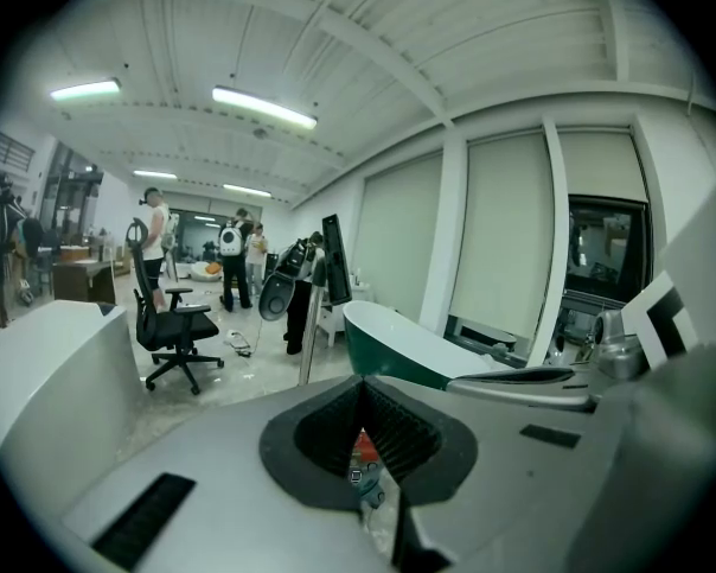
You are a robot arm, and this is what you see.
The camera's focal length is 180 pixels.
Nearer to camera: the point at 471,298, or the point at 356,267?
The point at 471,298.

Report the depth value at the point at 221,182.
~3.59 m.

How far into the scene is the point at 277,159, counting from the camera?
~3.01 m.

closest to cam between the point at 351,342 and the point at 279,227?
The point at 351,342.

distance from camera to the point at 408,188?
~2.16 m.

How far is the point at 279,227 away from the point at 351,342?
~4.78 m.

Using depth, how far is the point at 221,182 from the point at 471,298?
~5.77 m.

